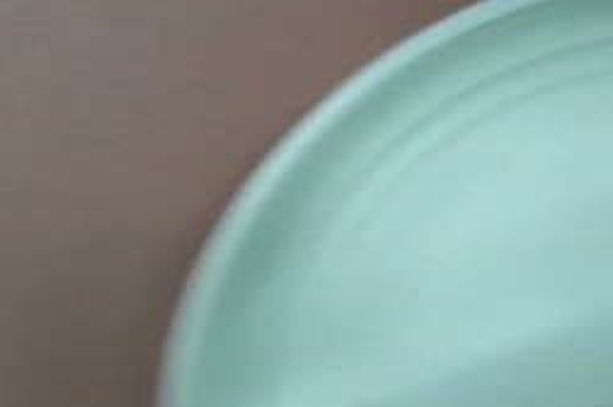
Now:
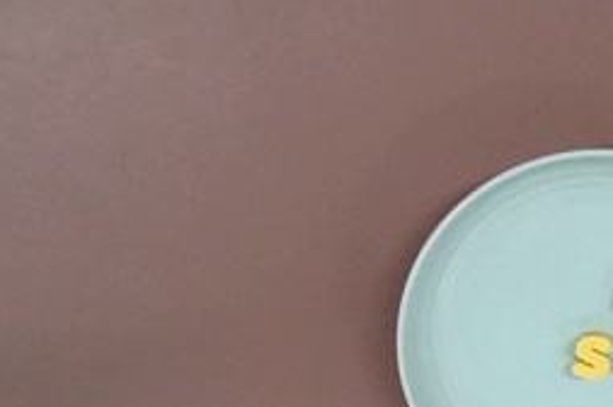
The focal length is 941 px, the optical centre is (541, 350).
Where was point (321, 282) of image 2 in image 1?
out of view
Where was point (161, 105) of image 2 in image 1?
out of view
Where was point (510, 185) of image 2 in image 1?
[420, 84]
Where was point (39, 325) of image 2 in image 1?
out of view
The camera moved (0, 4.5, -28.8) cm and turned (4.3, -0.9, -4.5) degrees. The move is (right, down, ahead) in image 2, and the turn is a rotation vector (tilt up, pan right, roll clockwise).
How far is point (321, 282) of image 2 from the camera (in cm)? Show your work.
Same point in image 1: out of view, so can't triangulate
Estimated depth ~ 48.1 cm
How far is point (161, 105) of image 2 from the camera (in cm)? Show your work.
Same point in image 1: out of view, so can't triangulate
Estimated depth ~ 44.8 cm
